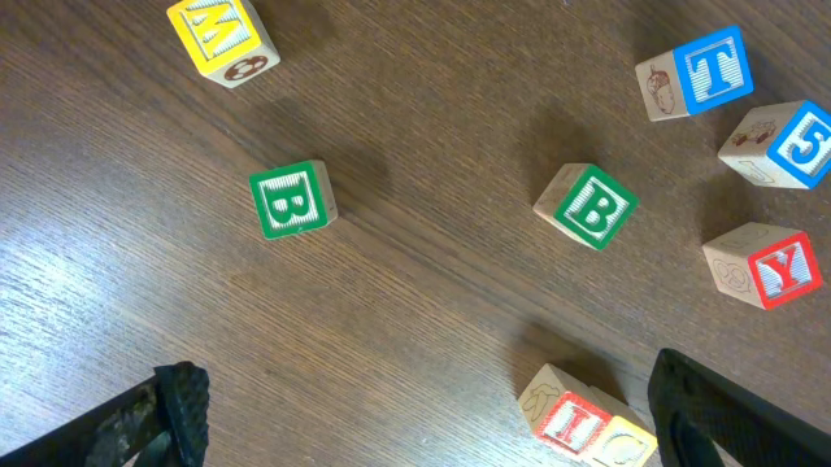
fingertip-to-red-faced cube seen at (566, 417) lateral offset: Right: 8 cm.
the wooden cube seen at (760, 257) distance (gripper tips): 20 cm.
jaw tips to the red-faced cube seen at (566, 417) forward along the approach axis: 8 cm.
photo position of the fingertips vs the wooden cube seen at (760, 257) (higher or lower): Lower.
